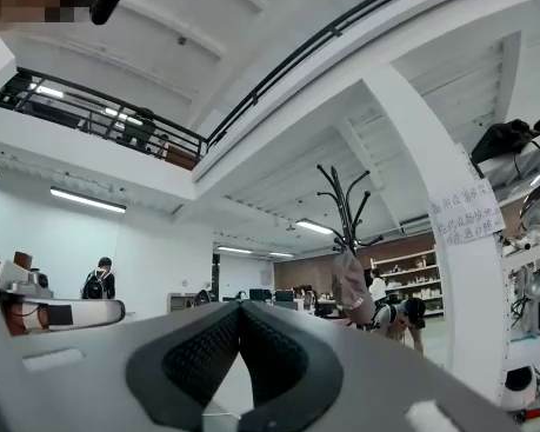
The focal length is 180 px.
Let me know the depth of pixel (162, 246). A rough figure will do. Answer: 290 cm.
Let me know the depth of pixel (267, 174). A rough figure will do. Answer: 231 cm.
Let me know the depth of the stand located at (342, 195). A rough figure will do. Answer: 81 cm.
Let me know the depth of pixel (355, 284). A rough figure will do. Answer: 61 cm.
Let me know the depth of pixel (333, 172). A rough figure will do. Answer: 87 cm.
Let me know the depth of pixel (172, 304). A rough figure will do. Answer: 272 cm.
